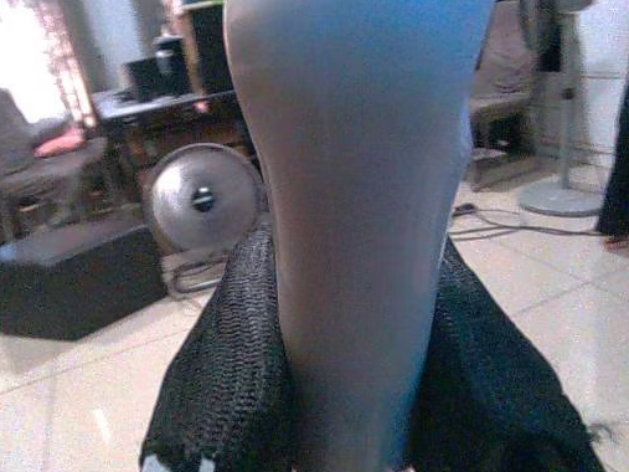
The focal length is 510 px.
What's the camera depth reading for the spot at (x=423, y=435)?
6.9cm

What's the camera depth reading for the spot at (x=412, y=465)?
7.7cm

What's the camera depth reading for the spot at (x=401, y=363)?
6.1cm

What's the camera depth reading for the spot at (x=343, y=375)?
6.2cm

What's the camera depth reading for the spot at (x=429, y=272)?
5.8cm

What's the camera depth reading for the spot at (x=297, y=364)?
6.4cm

